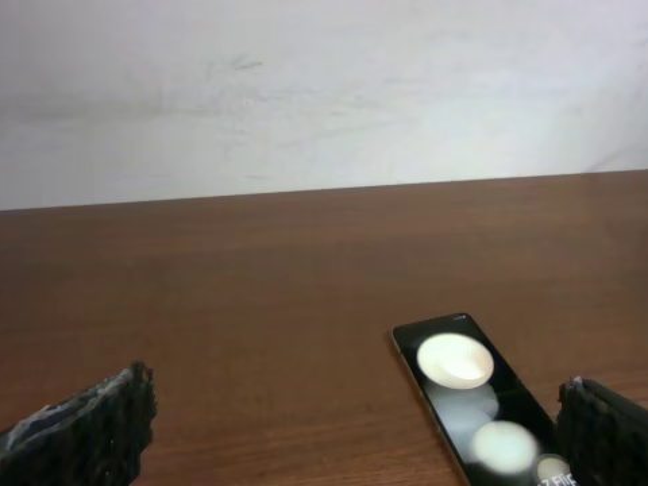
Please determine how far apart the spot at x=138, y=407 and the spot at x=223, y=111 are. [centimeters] I'd say 53.0 cm.
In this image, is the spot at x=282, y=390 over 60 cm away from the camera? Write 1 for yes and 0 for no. 0
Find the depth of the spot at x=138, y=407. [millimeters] Estimated at 94 mm.
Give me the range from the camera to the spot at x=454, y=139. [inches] Approximately 23.9 in.
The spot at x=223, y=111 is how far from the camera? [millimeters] The depth is 575 mm.
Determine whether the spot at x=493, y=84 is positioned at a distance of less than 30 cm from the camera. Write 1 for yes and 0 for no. 0
